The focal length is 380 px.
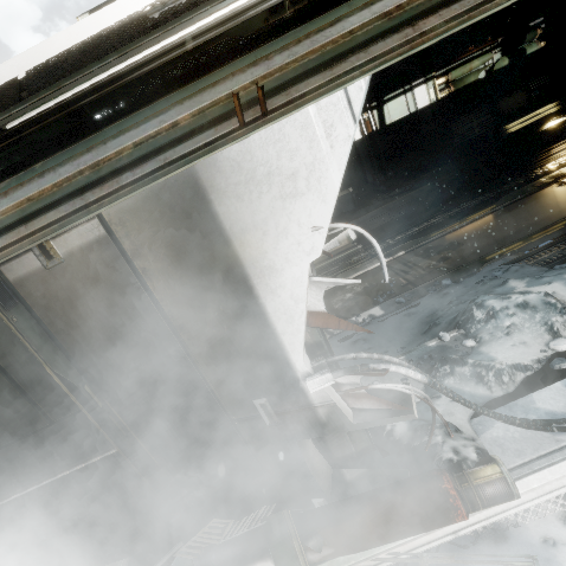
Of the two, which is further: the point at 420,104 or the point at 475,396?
the point at 420,104

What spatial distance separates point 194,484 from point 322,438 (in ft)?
4.05

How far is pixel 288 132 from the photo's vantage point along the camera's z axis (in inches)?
67.9

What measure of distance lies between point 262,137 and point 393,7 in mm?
1600

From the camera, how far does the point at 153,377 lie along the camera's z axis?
9.19 feet

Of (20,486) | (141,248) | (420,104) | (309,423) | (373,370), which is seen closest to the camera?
(141,248)

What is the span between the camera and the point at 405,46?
2474mm

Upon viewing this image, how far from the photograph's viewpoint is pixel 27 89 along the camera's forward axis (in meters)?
4.14

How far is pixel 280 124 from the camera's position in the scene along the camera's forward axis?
1718 millimetres

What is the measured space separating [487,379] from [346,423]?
1.62m

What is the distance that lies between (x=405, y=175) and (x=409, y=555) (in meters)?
10.0

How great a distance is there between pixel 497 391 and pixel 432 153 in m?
9.18

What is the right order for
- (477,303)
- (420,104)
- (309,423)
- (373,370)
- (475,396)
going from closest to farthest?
(373,370)
(309,423)
(475,396)
(477,303)
(420,104)

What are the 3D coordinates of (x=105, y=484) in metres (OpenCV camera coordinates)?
(-1.39, 1.59, 2.79)

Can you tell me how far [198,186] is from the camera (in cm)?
190

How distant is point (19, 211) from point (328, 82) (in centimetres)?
219

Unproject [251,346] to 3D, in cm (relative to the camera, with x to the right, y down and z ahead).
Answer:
(-19, 40, 229)

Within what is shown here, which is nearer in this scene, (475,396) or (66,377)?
(66,377)

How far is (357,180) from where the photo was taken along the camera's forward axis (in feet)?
35.7

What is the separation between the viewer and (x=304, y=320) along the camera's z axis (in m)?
2.14

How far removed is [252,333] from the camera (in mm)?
2239

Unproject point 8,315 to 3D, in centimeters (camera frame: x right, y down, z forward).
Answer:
(-175, 22, 235)

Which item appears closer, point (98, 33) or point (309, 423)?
point (309, 423)
